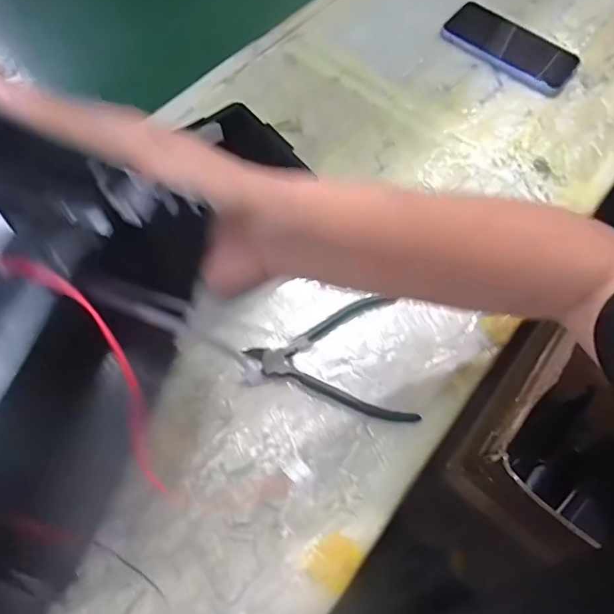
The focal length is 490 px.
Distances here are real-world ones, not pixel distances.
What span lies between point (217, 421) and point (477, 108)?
452mm

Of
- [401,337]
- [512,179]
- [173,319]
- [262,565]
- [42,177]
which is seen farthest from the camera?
[512,179]

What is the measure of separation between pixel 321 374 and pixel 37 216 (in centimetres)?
25.9

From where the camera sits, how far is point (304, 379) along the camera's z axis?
1.326 ft

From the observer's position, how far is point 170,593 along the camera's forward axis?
0.333m

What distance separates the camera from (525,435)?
1.015 meters

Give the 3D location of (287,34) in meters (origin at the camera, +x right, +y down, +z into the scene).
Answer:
(-0.023, -0.322, 0.582)

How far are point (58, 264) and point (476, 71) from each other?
21.89 inches

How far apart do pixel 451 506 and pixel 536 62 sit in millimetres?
594

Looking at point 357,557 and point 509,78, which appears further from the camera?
point 509,78

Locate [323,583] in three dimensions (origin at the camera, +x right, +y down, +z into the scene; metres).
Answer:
(0.012, 0.197, 0.339)

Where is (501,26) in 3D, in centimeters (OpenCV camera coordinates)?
(24.4, -35.1, 61.8)

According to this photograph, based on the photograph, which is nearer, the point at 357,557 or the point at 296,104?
the point at 357,557

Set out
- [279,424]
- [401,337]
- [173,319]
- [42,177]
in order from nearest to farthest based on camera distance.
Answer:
[42,177] < [173,319] < [279,424] < [401,337]

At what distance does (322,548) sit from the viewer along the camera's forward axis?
0.350 meters

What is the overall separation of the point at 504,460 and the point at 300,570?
1.020 feet

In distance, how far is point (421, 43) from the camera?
0.602 metres

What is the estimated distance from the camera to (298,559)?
34.7 centimetres

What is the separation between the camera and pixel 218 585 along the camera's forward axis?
33.8cm

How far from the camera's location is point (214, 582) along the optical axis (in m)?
0.339

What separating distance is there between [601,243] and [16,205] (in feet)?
1.000

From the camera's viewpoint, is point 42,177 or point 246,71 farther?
point 246,71

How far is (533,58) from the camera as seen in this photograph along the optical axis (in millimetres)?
603
